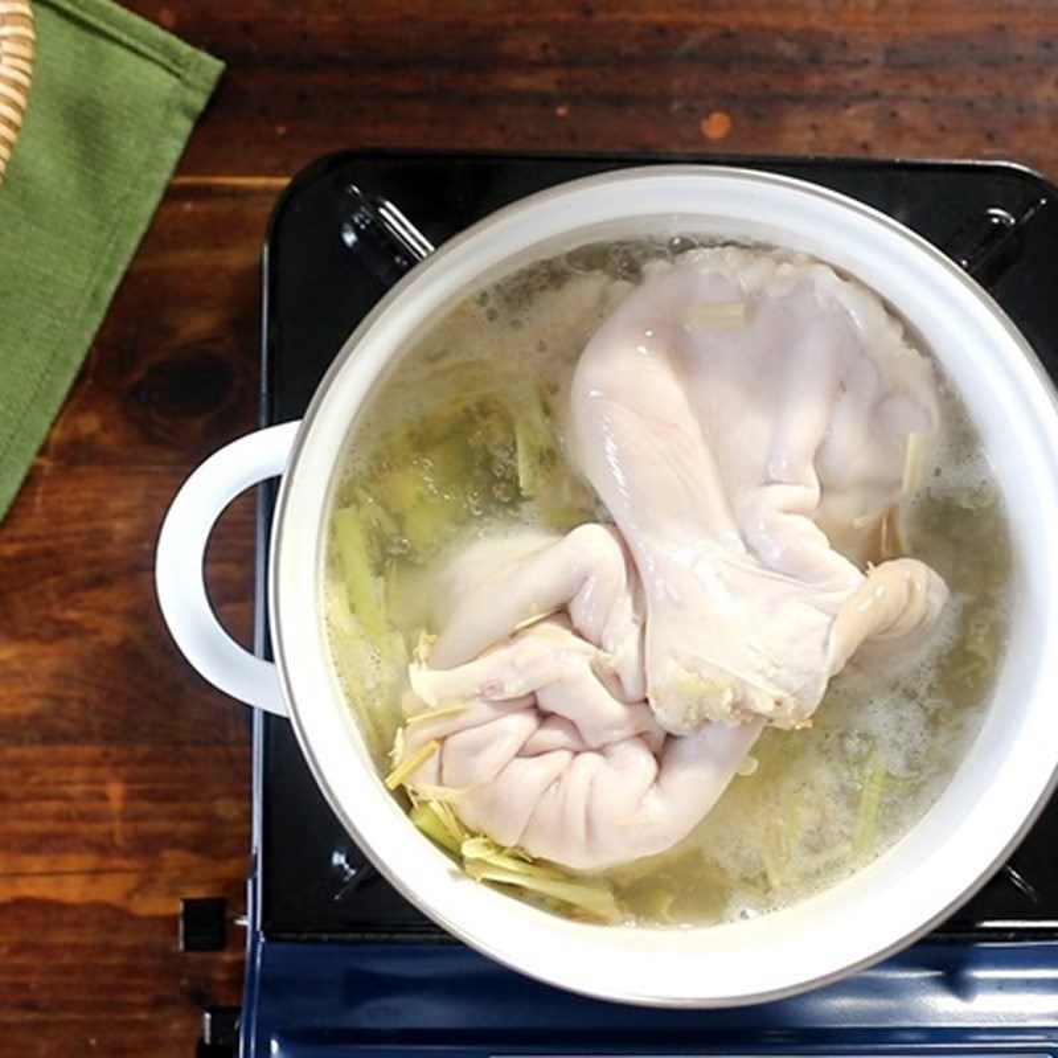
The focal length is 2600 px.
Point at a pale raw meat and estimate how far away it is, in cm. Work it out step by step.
Location: (681, 566)
Endpoints: (501, 841), (861, 291)
Apparent size = √((861 - 501)² + (841 - 291)²) = 657 px
True size ≈ 19.7 cm
Distance from the camera = focal length × true size / apparent size = 2600 × 19.7 / 657 = 78.0 cm
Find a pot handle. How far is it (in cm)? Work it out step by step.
Location: (192, 565)
Endpoints: (210, 681), (226, 446)
Apparent size = √((226 - 210)² + (681 - 446)²) = 236 px
True size ≈ 6.7 cm
Distance from the camera = focal length × true size / apparent size = 2600 × 6.7 / 236 = 73.8 cm
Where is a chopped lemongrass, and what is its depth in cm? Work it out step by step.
Location: (554, 890)
Endpoints: (467, 865), (623, 914)
Apparent size = √((623 - 467)² + (914 - 865)²) = 164 px
True size ≈ 4.9 cm
Distance from the camera = focal length × true size / apparent size = 2600 × 4.9 / 164 = 77.7 cm
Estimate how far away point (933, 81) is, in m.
0.88
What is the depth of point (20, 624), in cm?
86.3
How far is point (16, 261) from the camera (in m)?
0.86
